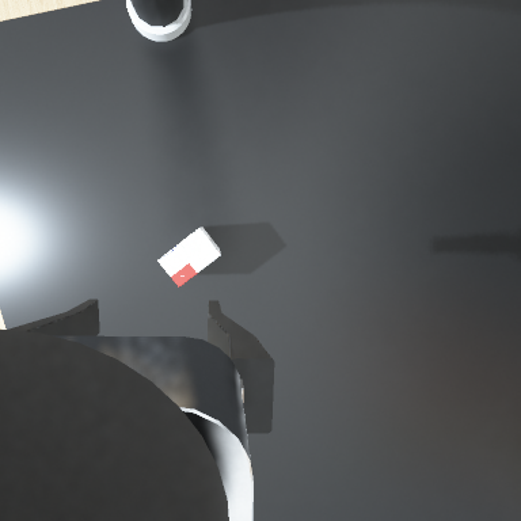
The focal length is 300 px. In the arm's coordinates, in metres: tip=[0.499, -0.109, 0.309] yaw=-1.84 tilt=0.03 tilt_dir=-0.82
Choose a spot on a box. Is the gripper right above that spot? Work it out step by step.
Box: pixel (190, 257)
Where the gripper would land: (188, 263)
Offset right in the image: about 0.003 m
Offset up in the image: about 0.008 m
Image right, in the arm's axes = (cos(yaw), sin(yaw)) = (cos(-1.84), sin(-1.84)) = (-0.266, -0.964)
Image up, in the arm's axes = (-sin(yaw), cos(yaw)) = (0.964, -0.266)
Move = offset right * image right + offset up * image up = 0.003 * (-0.266, -0.964) + 0.008 * (0.964, -0.266) = (0.007, -0.005) m
New position = tip + move = (0.499, -0.109) + (0.007, -0.005) = (0.506, -0.114) m
Length of the move = sqrt(0.007^2 + (-0.005)^2) = 0.009 m
Lined up (within 0.02 m)? 0.009 < 0.02, so yes
